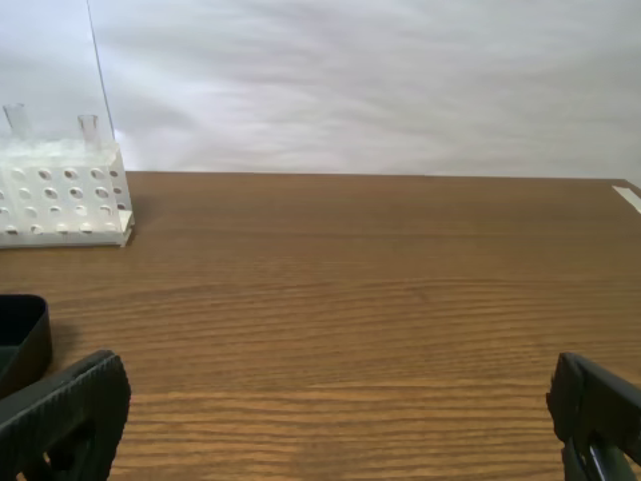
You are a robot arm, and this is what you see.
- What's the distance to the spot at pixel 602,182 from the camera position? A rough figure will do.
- 27 in
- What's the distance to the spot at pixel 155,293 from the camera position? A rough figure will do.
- 15 in
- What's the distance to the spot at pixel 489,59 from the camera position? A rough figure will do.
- 22 in
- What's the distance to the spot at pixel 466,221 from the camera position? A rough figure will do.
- 21 in
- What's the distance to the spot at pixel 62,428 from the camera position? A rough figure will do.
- 3 in
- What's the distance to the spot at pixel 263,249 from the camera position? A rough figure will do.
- 18 in
